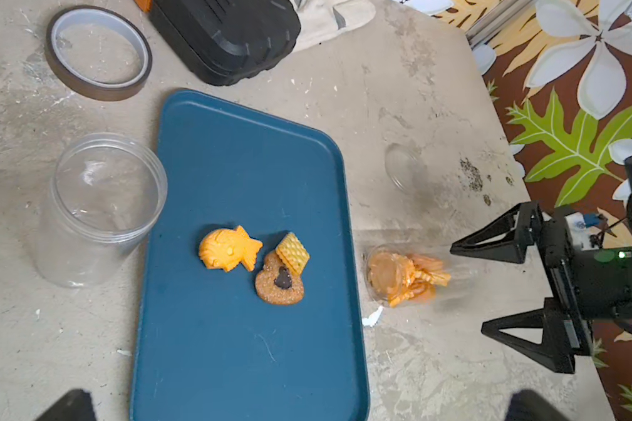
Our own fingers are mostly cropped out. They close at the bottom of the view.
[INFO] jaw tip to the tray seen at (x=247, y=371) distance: 29 cm
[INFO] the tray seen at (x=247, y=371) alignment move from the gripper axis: left: 5 cm / down: 21 cm
